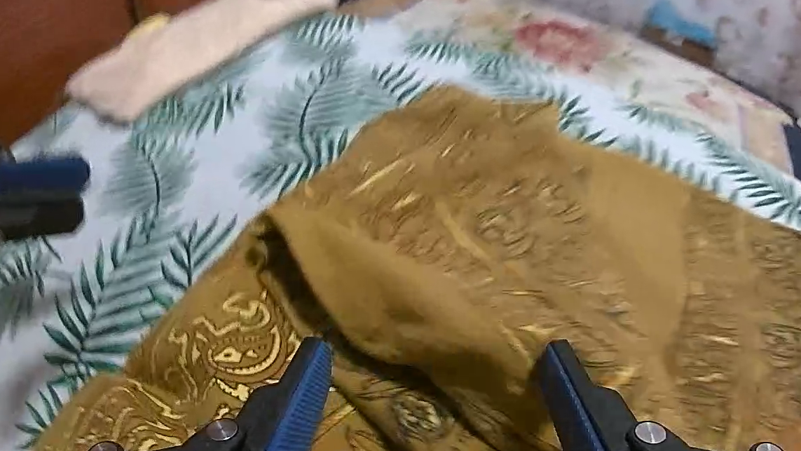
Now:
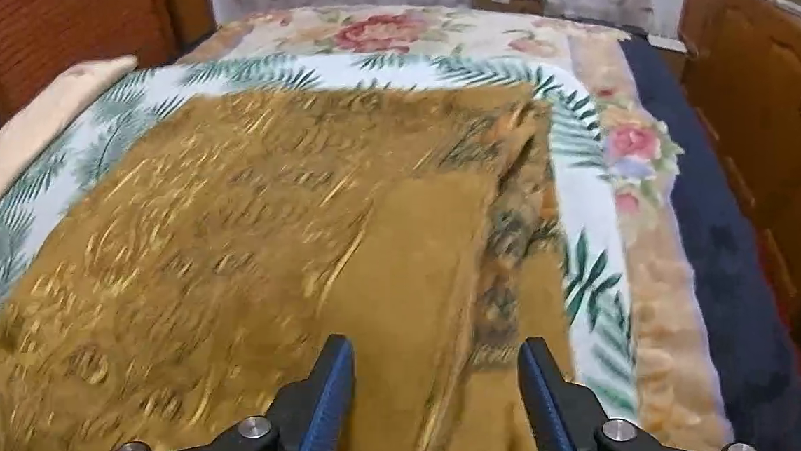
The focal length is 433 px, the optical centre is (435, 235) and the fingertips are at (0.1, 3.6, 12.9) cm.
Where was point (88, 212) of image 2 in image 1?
[317, 200]
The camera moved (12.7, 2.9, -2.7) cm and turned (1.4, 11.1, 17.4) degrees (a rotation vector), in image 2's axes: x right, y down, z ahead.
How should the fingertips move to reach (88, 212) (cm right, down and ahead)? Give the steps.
In image 1: (317, 200)
Lens distortion: too large to triangulate
Estimated depth ≈ 21.0 cm
Right of the camera ≈ -22.1 cm
Down from the camera ≈ -1.5 cm
From the fingertips = (right, down, depth) − fingertips = (-22.1, -1.5, 21.0) − (0.1, 3.6, 12.9) = (-22.2, -5.1, 8.1) cm
Would the fingertips close on that exact spot? no
